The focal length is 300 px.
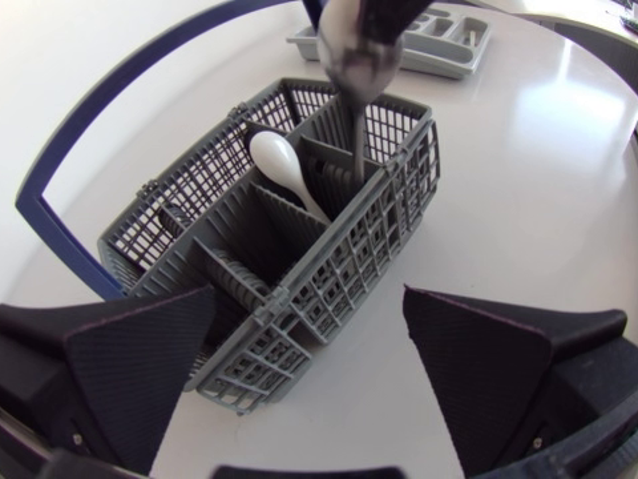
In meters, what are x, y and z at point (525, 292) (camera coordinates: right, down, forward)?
(0.174, 0.047, 0.208)

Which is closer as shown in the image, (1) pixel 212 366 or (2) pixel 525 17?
(1) pixel 212 366

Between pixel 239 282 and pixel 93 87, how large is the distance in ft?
0.41

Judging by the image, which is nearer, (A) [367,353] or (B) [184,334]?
(B) [184,334]

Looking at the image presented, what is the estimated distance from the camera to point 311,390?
211 mm

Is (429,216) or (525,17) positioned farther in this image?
(525,17)

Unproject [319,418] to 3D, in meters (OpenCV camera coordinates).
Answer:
(0.002, 0.134, 0.197)

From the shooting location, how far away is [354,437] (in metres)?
0.18

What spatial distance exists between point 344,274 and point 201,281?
3.72 inches

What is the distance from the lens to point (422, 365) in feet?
0.67

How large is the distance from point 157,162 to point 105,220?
0.13 meters

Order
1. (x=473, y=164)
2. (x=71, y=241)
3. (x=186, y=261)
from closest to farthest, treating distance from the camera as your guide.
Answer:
1. (x=71, y=241)
2. (x=186, y=261)
3. (x=473, y=164)

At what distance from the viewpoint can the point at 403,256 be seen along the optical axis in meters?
0.26

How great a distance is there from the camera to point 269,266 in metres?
0.23

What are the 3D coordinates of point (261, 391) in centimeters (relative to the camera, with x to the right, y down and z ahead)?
(-3.5, 9.4, 16.7)

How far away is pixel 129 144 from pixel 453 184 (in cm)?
61.3

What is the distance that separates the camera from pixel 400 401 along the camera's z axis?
192mm

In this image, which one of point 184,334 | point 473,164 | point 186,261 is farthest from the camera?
point 473,164

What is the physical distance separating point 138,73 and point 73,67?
0.55m

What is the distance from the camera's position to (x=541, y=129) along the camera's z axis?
0.975 feet

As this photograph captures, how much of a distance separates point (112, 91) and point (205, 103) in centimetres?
50.9

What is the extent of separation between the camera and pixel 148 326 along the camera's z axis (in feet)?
0.20

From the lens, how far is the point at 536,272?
0.701ft
